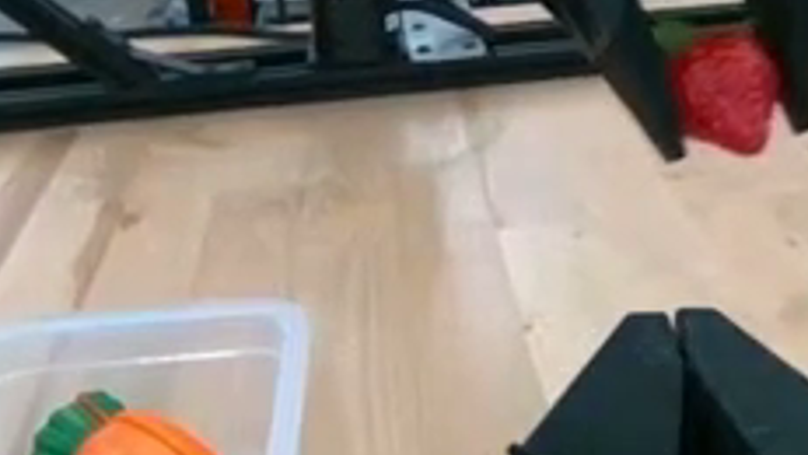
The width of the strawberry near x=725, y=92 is 3 centimeters.
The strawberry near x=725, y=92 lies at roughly 30 centimeters from the camera.
